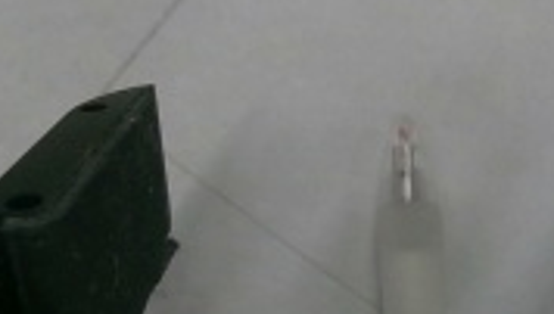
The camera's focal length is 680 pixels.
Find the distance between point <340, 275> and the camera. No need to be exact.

12 centimetres

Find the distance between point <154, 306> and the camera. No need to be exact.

12 centimetres

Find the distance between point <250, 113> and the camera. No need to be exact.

13 centimetres

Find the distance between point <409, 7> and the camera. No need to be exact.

13 centimetres

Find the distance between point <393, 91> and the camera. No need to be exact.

13 centimetres

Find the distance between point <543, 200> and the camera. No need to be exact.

12 centimetres

